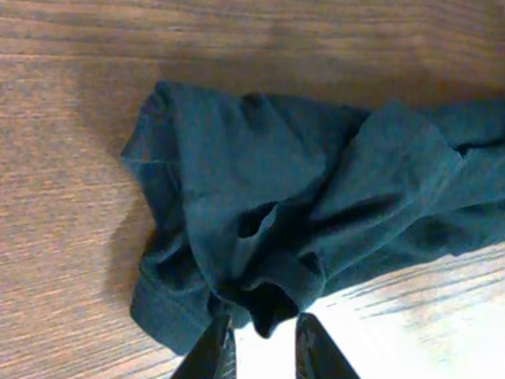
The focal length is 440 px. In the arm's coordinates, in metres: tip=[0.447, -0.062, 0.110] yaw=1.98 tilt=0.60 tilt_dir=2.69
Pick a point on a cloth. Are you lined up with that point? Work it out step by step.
Cloth: at (314, 194)
Going straight down, the gripper lands at: (146, 237)
Gap right in the image ~ 0.077 m
Gap up in the image ~ 0.019 m
Image right, in the arm's axes = (cos(yaw), sin(yaw)) = (cos(1.98), sin(1.98)) = (-0.398, 0.917)
Image up, in the arm's axes = (-sin(yaw), cos(yaw)) = (-0.917, -0.398)
Move = gap right * image right + gap up * image up = 0.077 * (-0.398, 0.917) + 0.019 * (-0.917, -0.398) = (-0.048, 0.063) m
Target = tip + move = (0.447, -0.062) + (-0.048, 0.063) = (0.399, 0.001) m
Length of the move = sqrt((-0.048)**2 + 0.063**2) = 0.079 m
Lined up (within 0.02 m)? 0.079 >= 0.02, so no
